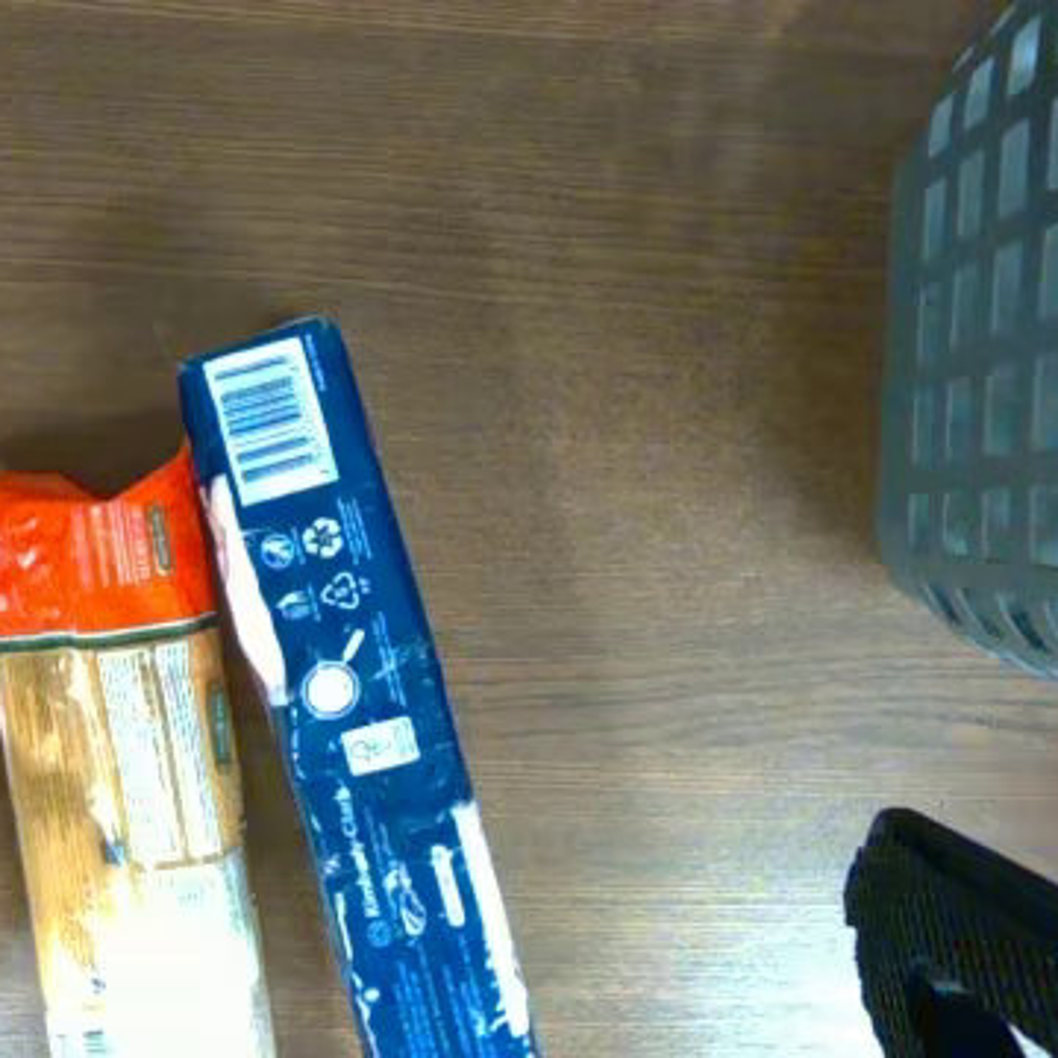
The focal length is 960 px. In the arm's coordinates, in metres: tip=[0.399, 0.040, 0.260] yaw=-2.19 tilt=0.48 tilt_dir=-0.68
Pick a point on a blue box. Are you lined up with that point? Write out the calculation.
Blue box: pixel (301, 512)
Going straight down, the gripper lands at: (365, 653)
Gap right in the image ≈ -0.019 m
Gap up in the image ≈ 0.043 m
Image right, in the arm's axes = (cos(yaw), sin(yaw)) = (cos(-2.19), sin(-2.19)) = (-0.580, -0.814)
Image up, in the arm's axes = (-sin(yaw), cos(yaw)) = (0.814, -0.580)
Move = gap right · image right + gap up · image up = -0.019 · (-0.580, -0.814) + 0.043 · (0.814, -0.580) = (0.046, -0.009) m
Target = tip + move = (0.399, 0.040) + (0.046, -0.009) = (0.445, 0.031) m
Length of the move = √(0.046² + (-0.009)²) = 0.047 m
Lined up (within 0.02 m)? 0.047 ≥ 0.02, so no
